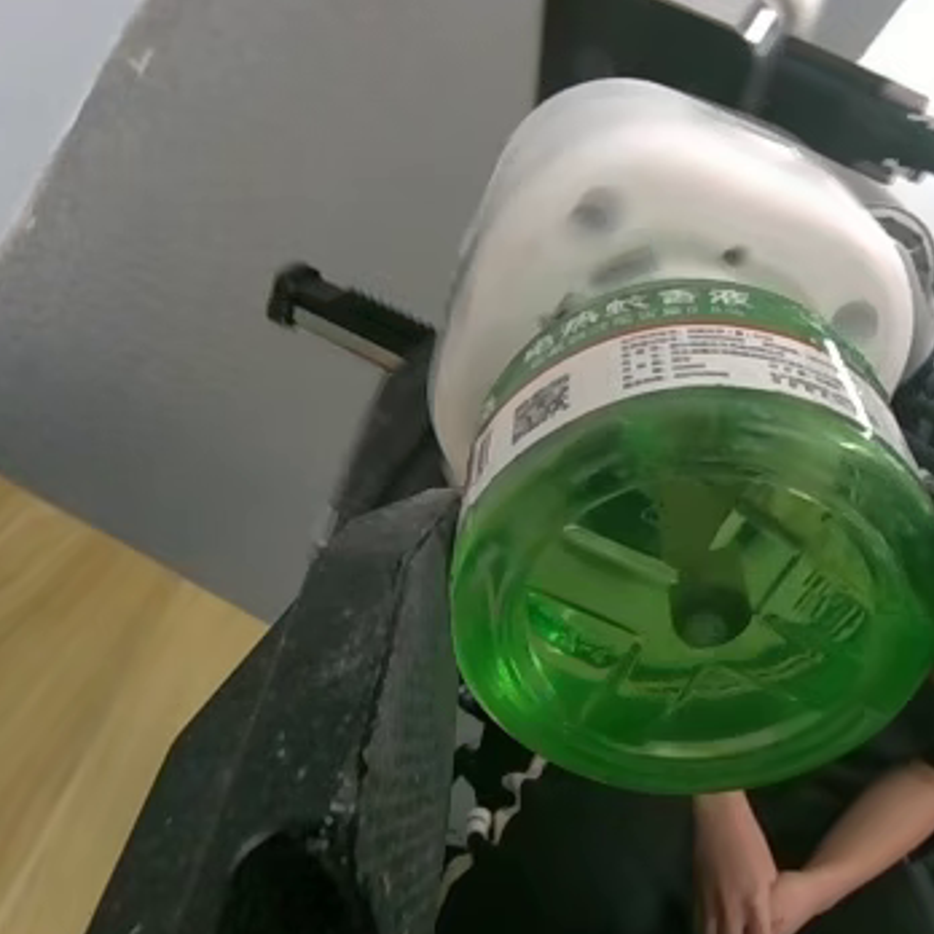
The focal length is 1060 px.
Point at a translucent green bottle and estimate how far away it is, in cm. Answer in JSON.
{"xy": [699, 570], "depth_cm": 9.4}
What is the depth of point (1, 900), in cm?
32.3
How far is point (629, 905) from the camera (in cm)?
91.8
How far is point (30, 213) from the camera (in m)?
0.650
